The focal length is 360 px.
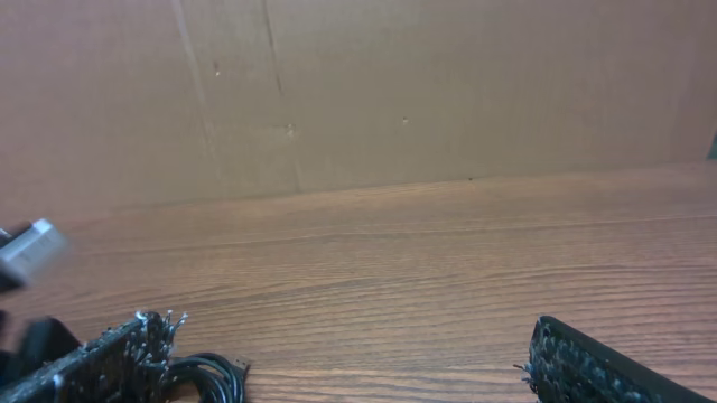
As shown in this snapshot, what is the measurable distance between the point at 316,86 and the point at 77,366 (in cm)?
55.6

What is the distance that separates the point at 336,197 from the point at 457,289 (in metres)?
0.294

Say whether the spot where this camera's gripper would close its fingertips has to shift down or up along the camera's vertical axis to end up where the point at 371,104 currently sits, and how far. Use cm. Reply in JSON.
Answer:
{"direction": "up", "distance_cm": 18.7}

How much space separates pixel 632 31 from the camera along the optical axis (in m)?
0.508

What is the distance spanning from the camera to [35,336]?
0.193m

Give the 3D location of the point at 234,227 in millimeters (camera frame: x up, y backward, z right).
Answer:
(-44, -566, -188)

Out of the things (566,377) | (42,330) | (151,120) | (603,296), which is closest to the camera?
(566,377)

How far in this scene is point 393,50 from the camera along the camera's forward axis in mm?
547

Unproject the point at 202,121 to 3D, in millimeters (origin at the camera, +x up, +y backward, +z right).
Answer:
(134, -618, -261)

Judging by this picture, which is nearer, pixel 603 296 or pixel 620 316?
pixel 620 316

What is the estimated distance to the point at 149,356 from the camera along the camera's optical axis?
0.272ft

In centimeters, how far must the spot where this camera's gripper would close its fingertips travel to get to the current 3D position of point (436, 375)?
23.1

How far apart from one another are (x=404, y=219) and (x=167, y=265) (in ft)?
1.088

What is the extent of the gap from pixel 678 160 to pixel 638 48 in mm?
200

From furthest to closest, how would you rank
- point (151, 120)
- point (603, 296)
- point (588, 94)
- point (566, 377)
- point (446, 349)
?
point (151, 120), point (588, 94), point (603, 296), point (446, 349), point (566, 377)

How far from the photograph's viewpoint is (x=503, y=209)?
1.673 ft

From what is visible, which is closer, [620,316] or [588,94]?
[620,316]

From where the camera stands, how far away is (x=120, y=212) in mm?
685

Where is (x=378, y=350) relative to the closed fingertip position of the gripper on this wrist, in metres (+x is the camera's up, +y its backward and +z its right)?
(-0.098, -0.224, 0.020)

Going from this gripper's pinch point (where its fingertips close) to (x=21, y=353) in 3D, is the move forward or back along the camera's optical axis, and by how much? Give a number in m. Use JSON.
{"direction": "forward", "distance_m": 0.093}

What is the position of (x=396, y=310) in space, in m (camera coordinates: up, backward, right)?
(-0.110, -0.360, 0.040)

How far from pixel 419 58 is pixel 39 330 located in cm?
52.7

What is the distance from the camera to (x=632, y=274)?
0.361m

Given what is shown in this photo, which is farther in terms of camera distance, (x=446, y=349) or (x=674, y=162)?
(x=674, y=162)

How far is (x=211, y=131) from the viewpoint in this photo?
0.625 m

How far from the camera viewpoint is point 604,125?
0.564 m

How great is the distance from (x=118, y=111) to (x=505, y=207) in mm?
653
